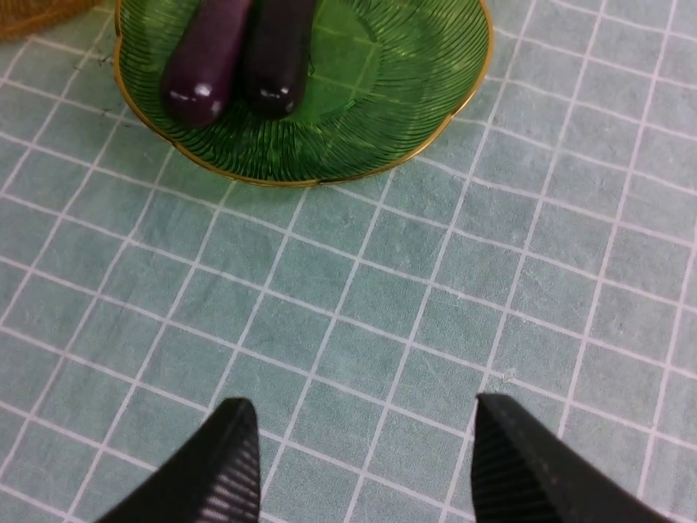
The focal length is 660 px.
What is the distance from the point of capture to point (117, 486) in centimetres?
36.7

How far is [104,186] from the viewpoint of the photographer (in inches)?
17.27

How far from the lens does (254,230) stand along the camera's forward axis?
42.3 cm

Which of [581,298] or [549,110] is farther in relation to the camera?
[549,110]

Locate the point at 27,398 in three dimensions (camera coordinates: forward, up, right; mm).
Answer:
(387, -81, -189)

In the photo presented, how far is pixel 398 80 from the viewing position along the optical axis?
18.30 inches

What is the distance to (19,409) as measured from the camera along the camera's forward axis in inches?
15.12

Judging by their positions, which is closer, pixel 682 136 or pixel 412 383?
pixel 412 383

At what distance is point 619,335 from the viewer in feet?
1.293

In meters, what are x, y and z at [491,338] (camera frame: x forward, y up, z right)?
(0.395, -0.046, 0.085)

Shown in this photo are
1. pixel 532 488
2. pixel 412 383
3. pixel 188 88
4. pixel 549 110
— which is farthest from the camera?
pixel 549 110

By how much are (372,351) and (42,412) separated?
0.644 ft

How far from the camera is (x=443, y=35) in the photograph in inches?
18.46

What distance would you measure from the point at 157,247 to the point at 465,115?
22.3 cm

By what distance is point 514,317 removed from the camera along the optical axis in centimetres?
39.9

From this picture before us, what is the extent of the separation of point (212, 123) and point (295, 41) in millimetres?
76

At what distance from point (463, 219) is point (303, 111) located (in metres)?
0.134

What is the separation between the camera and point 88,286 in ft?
1.353

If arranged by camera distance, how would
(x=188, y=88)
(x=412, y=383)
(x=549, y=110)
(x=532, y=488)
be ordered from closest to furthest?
(x=532, y=488)
(x=412, y=383)
(x=188, y=88)
(x=549, y=110)

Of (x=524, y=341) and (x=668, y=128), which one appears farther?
(x=668, y=128)

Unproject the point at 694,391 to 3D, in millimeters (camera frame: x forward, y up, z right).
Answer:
(381, -75, 199)

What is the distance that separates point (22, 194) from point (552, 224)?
1.138ft

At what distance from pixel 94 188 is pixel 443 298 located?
0.241 metres
